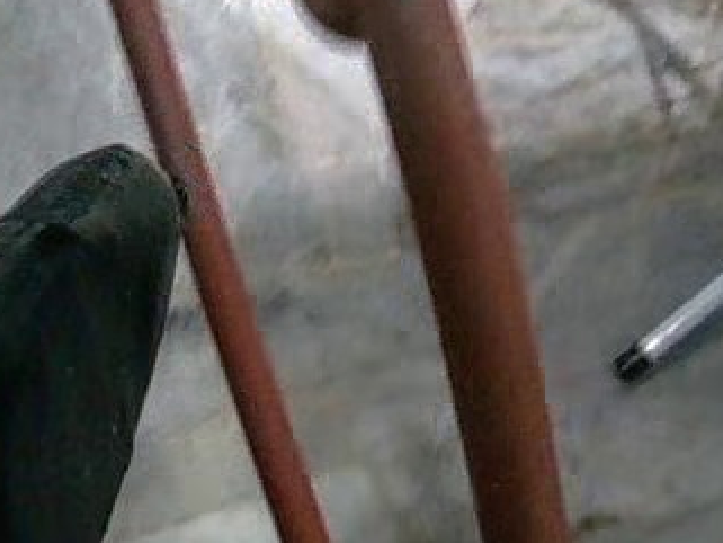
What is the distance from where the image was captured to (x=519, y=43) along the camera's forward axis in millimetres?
894

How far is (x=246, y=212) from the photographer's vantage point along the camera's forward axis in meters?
0.763

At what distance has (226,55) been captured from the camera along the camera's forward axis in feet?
2.538

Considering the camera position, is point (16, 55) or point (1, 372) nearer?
point (1, 372)

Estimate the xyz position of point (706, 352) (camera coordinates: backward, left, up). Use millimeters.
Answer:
(-917, -346, -81)

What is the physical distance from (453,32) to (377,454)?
2.279 feet

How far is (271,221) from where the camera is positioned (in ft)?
2.529

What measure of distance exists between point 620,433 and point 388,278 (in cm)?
27.1

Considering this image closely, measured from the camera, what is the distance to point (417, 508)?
792 mm

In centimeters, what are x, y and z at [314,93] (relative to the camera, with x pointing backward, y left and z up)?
(-80.0, 4.2, 15.7)

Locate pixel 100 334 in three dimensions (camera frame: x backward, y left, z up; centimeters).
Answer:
(-8.1, 2.3, -0.5)

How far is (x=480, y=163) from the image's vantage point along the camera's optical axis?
0.366 ft

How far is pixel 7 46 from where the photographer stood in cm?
70.9

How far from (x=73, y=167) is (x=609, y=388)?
832 mm

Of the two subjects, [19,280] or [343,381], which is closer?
[19,280]

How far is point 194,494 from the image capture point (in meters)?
0.724

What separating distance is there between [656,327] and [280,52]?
432 mm

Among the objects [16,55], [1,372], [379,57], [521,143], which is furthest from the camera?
[521,143]

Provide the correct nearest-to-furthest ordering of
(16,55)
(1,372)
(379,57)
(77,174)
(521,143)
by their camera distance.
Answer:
(1,372) < (77,174) < (379,57) < (16,55) < (521,143)

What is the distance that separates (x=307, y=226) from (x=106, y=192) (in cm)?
69.8

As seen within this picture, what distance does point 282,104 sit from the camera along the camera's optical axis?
78.7cm

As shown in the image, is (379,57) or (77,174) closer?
(77,174)

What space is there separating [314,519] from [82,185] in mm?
202
